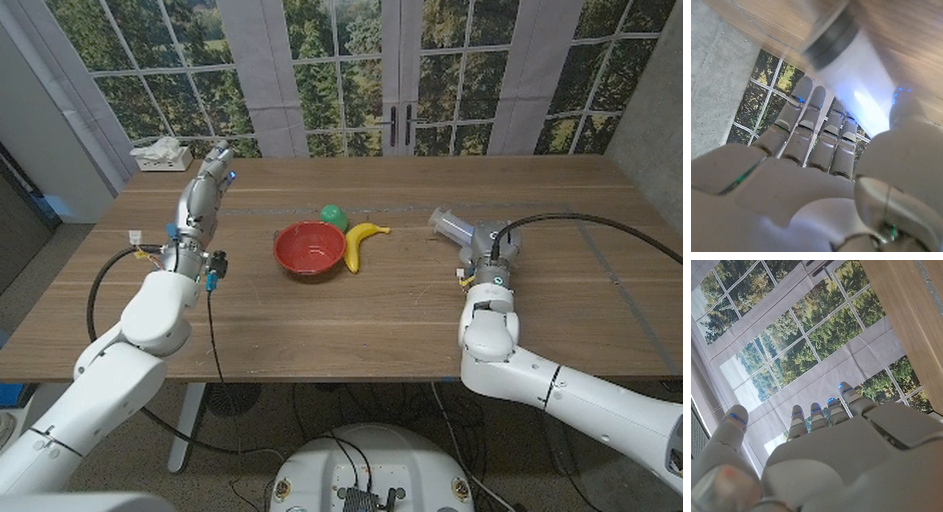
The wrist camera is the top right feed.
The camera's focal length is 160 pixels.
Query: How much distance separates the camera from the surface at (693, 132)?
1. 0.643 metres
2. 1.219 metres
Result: 1
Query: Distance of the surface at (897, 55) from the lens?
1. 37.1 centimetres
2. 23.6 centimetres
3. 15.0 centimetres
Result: 3
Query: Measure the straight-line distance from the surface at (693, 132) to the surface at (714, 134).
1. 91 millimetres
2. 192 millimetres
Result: 1
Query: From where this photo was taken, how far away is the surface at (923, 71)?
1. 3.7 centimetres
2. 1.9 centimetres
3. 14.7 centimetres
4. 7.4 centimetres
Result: 3
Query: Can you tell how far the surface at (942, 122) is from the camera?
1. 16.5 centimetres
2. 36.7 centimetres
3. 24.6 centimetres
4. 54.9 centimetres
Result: 3
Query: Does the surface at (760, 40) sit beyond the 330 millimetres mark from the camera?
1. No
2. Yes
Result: 2
